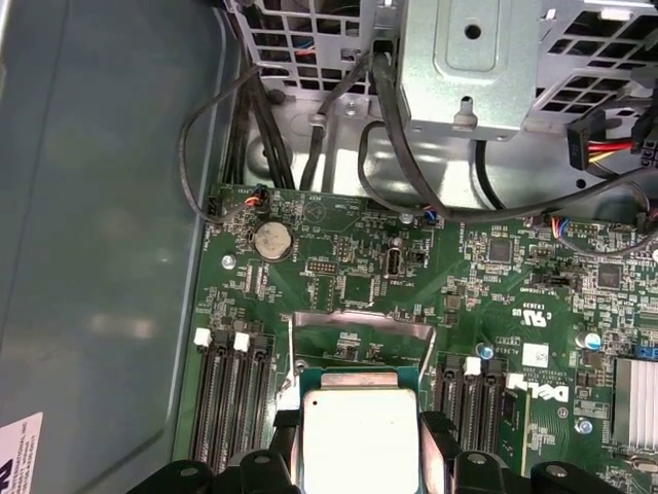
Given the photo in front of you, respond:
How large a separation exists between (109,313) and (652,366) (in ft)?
0.829

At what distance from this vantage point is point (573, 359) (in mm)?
211

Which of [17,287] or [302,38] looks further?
[302,38]

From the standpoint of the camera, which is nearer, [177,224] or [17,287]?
[17,287]

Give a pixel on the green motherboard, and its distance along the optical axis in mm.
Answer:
(339, 262), 223 mm

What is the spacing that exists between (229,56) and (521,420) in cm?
24.4

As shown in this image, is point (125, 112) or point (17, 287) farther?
point (125, 112)

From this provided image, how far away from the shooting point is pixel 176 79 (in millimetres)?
182

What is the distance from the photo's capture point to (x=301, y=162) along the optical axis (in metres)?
0.247

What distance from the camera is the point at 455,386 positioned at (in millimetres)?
209

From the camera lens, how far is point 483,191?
0.228 m

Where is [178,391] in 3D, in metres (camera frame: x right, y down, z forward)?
(-0.080, 0.075, 0.218)

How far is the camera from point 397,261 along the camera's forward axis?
0.694 feet

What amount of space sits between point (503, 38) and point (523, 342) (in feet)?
0.484

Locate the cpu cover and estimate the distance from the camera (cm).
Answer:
(360,318), 21.9 cm

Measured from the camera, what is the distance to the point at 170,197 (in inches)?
7.40

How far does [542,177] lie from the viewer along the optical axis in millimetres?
235

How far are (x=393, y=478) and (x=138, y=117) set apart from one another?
0.536 ft

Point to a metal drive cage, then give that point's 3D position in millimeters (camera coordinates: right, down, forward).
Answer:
(473, 62), at (53, -69, 146)

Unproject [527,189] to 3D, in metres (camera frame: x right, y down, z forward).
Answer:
(0.116, -0.037, 0.235)
